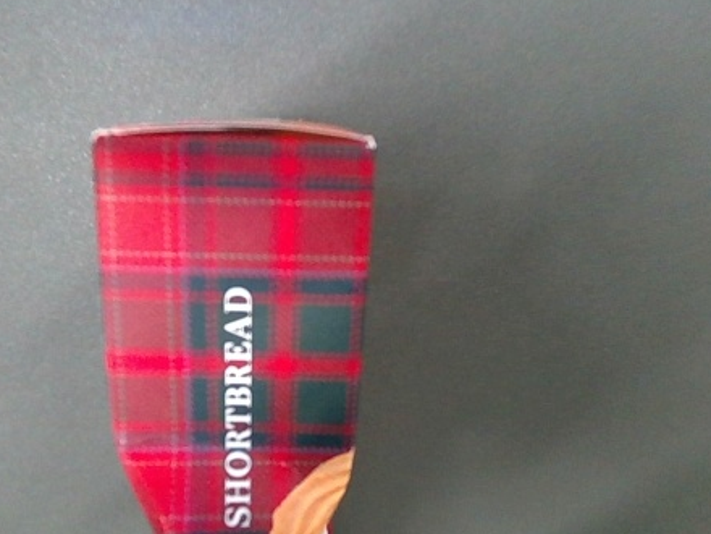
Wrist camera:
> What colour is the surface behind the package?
Dark grey
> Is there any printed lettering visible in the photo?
Yes, there is.
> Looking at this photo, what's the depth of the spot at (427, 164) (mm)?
Close to 195 mm.
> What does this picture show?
A mostly red tartan-patterned shortbread box is seen against a plain grey surface.
